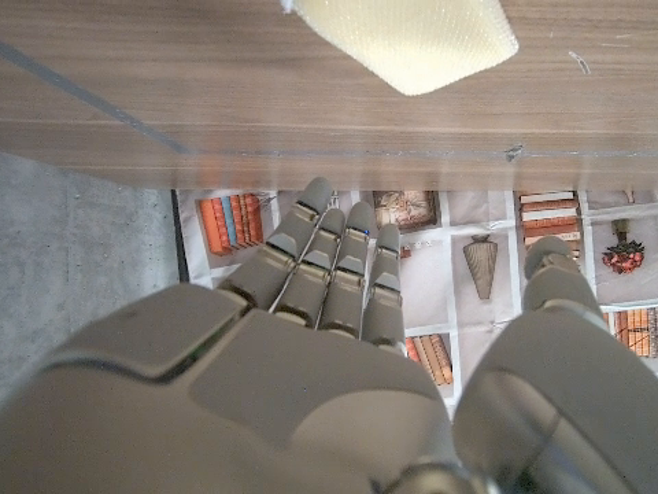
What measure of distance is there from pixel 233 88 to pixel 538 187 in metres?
0.582

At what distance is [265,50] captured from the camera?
0.201m

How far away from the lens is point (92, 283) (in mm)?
568

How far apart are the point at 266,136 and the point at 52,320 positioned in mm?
413

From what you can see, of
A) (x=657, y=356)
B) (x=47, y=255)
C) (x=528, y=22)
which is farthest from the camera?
(x=657, y=356)

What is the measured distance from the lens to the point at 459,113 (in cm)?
26.4

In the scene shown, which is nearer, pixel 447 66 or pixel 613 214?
pixel 447 66

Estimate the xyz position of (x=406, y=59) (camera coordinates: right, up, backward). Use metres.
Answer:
(0.043, 0.094, -0.163)

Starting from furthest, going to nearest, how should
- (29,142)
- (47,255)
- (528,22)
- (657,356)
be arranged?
(657,356), (47,255), (29,142), (528,22)

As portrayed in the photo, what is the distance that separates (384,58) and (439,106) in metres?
0.115

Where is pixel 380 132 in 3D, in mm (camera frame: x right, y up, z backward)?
(56, 111, -320)

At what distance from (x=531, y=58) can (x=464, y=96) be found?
5.8 cm

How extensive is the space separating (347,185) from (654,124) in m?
0.430

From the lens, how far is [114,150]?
0.423 metres

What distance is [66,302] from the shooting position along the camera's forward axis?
1.718ft

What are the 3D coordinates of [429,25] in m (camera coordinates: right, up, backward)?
(0.047, 0.095, -0.138)

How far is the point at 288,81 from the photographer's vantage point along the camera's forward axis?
235 mm

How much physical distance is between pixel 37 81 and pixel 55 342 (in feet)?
1.264

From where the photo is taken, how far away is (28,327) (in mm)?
471

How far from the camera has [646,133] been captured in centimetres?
28.4

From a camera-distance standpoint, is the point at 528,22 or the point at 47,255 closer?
the point at 528,22

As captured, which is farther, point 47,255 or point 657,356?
point 657,356

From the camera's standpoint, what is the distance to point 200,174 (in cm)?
53.5
